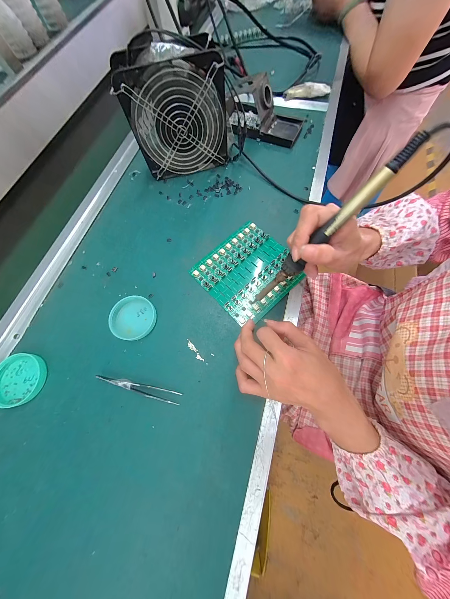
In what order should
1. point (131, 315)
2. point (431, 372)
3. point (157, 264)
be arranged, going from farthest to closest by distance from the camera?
point (157, 264), point (131, 315), point (431, 372)

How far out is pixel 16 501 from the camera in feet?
0.744

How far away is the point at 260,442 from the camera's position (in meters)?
0.229

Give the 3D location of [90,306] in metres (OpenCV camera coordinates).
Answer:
(-0.213, 0.011, 0.306)

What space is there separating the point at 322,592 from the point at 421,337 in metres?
1.162

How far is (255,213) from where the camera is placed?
344 millimetres

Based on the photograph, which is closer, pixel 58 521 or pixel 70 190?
pixel 58 521

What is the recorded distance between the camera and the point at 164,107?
0.924 ft

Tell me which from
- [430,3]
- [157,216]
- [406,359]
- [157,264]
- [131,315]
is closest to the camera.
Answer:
[406,359]

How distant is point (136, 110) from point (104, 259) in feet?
0.740

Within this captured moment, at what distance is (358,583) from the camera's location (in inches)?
28.34

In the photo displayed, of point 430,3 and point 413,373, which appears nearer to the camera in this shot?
point 413,373

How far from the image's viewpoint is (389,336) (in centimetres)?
28.0

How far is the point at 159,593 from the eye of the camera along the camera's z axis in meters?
0.193

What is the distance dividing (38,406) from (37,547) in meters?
0.145

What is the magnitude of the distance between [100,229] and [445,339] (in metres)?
0.501

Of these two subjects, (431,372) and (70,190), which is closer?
(431,372)

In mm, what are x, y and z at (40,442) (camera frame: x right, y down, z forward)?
(-235, 182, 245)

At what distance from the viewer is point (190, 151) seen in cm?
34.3

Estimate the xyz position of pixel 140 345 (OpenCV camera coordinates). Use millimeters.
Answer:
(-121, 67, 277)

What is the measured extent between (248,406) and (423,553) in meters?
0.191

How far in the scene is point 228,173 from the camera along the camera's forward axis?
0.377 m

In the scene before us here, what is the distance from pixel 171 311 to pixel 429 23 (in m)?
0.839
